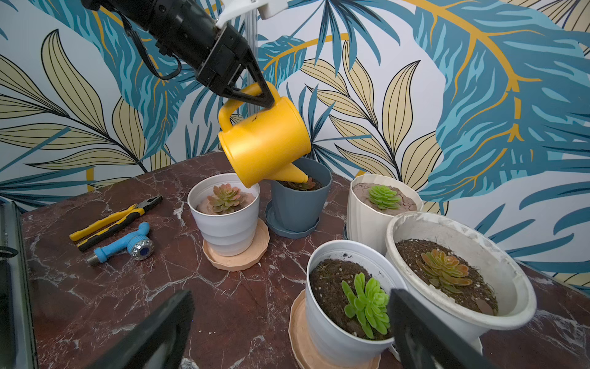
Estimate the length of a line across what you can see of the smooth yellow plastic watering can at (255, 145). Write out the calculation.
Physical size ≈ 12.8 cm
Edges: (228, 158), (304, 123)
Size in the image = √((304 - 228)² + (158 - 123)²) = 84 px
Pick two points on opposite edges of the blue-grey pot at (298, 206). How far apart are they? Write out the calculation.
Physical size ≈ 11.6 cm
Edges: (271, 185), (324, 202)
Size in the image = √((324 - 271)² + (202 - 185)²) = 56 px
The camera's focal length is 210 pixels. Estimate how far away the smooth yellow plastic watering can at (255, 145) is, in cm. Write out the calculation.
Depth = focal length · physical size / size in the image = 210 · 12.8 / 84 = 32.0 cm
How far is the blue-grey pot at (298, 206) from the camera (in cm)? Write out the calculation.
Depth = focal length · physical size / size in the image = 210 · 11.6 / 56 = 43.5 cm
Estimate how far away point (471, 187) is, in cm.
50.7
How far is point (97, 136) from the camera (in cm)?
56.2
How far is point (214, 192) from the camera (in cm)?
38.9
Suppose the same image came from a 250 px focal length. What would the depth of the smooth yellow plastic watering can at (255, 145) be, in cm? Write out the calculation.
Depth = focal length · physical size / size in the image = 250 · 12.8 / 84 = 38.1 cm
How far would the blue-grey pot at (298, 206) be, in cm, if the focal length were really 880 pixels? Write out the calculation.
Depth = focal length · physical size / size in the image = 880 · 11.6 / 56 = 182.3 cm
